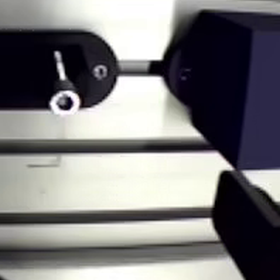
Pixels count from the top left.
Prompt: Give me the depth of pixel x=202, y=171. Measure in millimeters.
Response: About 364 mm from the camera.

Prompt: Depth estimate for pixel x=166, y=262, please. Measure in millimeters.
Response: The camera is 371 mm from pixel x=166, y=262.

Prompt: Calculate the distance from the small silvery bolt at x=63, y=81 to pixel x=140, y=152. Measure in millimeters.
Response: Somewhere around 93 mm.

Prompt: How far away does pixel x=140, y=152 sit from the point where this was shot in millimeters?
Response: Around 349 mm.

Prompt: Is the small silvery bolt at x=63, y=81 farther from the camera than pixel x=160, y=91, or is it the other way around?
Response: Looks like pixel x=160, y=91.

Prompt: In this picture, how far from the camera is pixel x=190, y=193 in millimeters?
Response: I'd estimate 367 mm.

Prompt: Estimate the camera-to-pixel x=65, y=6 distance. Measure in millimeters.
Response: 305 mm or so.

